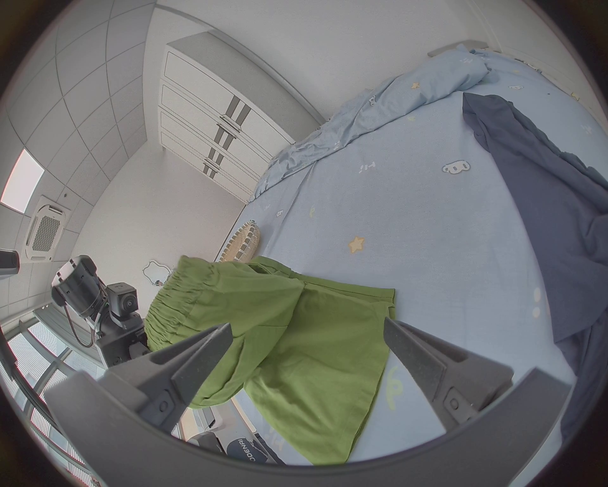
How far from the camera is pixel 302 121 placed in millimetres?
1329

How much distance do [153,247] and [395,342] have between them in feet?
12.900

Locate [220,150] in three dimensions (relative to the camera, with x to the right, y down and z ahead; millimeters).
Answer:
(-944, -1068, 1600)

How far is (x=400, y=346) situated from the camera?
0.069 meters

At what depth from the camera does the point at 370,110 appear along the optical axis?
0.471 m

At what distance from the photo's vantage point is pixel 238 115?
113.8cm

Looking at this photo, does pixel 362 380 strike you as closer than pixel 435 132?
Yes

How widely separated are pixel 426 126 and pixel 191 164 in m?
2.714

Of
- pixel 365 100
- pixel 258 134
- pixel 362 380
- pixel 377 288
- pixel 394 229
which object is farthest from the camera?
pixel 258 134

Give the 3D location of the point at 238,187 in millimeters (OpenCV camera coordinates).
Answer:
(-943, -818, 2212)

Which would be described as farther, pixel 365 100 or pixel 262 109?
pixel 262 109

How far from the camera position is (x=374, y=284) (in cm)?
23.6

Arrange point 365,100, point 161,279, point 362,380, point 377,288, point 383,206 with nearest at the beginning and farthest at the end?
1. point 362,380
2. point 377,288
3. point 383,206
4. point 365,100
5. point 161,279

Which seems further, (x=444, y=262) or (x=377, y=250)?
(x=377, y=250)

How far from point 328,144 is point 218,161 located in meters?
1.757

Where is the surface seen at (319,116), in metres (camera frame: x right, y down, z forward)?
(0.157, -1.289, 1.398)

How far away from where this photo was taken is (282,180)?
0.957 m

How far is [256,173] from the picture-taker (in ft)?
5.946

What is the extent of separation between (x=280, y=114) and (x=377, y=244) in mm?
1468

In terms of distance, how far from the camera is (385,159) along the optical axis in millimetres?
365

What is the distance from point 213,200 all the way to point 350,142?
3450 mm

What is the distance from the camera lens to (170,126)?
1.362m

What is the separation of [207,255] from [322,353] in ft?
11.964
